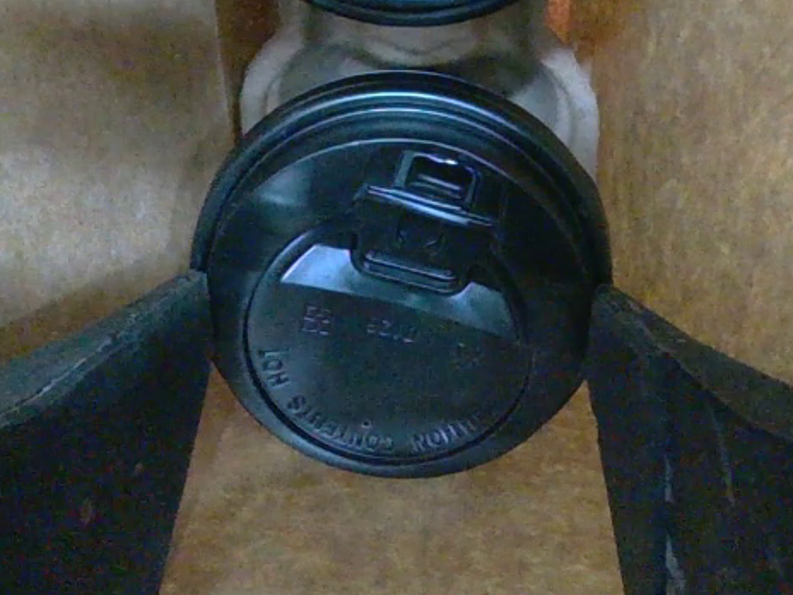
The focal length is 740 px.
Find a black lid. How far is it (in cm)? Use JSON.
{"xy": [400, 252], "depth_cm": 13.5}
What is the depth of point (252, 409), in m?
0.148
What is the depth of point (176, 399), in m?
0.125
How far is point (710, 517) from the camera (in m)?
0.079
